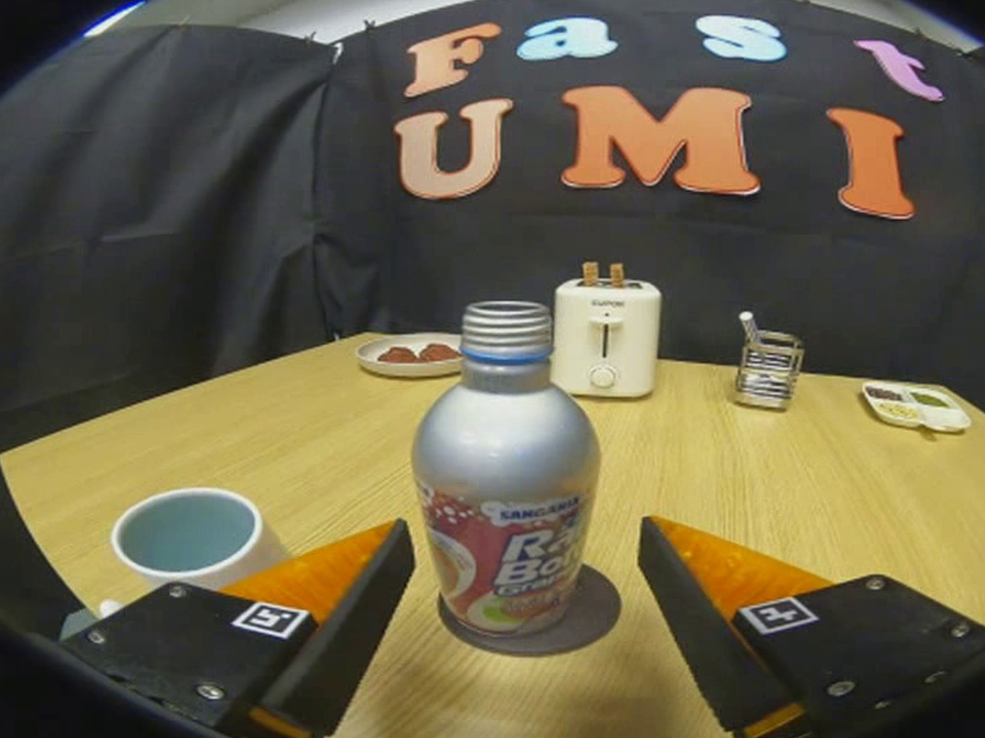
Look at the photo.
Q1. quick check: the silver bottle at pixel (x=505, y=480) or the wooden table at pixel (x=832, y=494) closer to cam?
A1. The silver bottle

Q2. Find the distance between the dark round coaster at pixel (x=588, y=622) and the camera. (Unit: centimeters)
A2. About 20.5 cm

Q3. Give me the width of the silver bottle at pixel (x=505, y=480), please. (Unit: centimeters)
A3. About 6.8 cm

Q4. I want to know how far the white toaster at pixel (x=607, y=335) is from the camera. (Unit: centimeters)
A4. About 59.5 cm

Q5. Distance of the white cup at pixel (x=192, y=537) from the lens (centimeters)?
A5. About 15.9 cm

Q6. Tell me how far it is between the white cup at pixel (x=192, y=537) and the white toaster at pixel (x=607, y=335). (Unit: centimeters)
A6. About 54.1 cm

